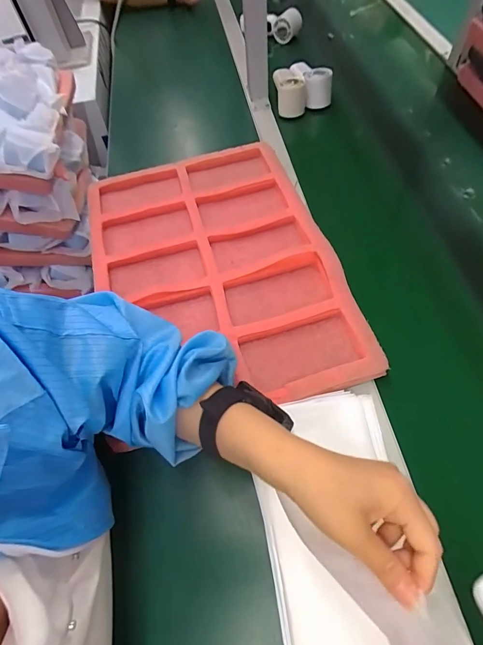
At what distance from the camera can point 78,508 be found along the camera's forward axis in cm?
29.0

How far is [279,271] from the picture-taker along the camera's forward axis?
20.42 inches

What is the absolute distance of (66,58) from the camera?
826 millimetres

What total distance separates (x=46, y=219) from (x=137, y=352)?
0.399 metres

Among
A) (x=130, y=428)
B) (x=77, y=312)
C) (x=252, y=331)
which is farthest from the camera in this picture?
(x=252, y=331)

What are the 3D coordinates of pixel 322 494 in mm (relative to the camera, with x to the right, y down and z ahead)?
(57, 121, 258)

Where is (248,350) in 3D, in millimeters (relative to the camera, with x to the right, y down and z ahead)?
(9, 35, 463)

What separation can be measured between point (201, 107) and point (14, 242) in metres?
0.694

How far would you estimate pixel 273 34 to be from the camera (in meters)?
0.982

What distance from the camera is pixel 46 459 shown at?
25.6 cm

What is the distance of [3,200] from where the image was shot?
0.578m

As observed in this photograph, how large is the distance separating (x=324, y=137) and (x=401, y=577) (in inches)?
32.57

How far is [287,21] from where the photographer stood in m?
0.943

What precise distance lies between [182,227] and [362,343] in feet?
1.067

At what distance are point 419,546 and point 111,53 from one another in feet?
3.963

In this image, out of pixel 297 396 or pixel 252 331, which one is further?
pixel 252 331

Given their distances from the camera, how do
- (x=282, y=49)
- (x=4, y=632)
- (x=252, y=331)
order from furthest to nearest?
(x=282, y=49) → (x=252, y=331) → (x=4, y=632)

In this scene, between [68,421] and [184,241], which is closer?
[68,421]

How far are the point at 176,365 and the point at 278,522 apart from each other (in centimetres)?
17.6

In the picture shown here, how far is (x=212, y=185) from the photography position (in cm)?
61.3

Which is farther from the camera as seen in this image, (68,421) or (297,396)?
(297,396)

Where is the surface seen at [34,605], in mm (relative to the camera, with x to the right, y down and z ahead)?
(-116, 158, 205)

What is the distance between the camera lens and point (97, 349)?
1.001 ft
